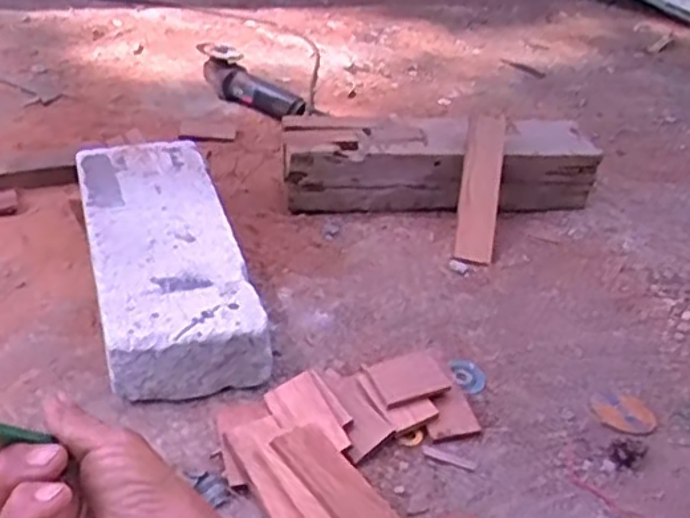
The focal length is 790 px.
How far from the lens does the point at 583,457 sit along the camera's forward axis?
0.987 m

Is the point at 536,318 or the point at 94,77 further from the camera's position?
the point at 94,77

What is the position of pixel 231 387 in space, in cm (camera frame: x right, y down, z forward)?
(-14.2, 16.0, 98.7)

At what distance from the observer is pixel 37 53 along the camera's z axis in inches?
73.89

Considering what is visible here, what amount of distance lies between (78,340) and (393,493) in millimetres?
470

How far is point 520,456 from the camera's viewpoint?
3.194 ft

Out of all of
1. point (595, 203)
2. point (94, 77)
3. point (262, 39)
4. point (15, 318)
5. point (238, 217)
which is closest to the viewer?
point (15, 318)

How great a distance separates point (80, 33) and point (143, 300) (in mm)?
1292

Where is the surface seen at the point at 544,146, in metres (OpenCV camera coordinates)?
(0.355, -0.200, 1.434)

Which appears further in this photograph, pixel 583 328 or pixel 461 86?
pixel 461 86

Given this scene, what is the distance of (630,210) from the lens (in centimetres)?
153.6

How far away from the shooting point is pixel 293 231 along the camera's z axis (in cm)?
131.0

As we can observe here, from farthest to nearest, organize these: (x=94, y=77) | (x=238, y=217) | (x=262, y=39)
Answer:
1. (x=262, y=39)
2. (x=94, y=77)
3. (x=238, y=217)

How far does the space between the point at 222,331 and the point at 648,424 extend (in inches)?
22.32

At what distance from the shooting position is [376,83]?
1.862m

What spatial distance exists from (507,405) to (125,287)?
1.685 ft

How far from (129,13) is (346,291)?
53.59 inches

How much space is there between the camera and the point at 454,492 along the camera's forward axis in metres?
0.918

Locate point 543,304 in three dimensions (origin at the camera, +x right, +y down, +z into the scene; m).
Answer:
(0.311, 0.072, 1.264)

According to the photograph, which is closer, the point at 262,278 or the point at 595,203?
the point at 262,278

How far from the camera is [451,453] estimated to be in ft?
3.121

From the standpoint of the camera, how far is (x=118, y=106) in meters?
1.669

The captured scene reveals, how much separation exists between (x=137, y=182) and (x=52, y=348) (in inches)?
11.35
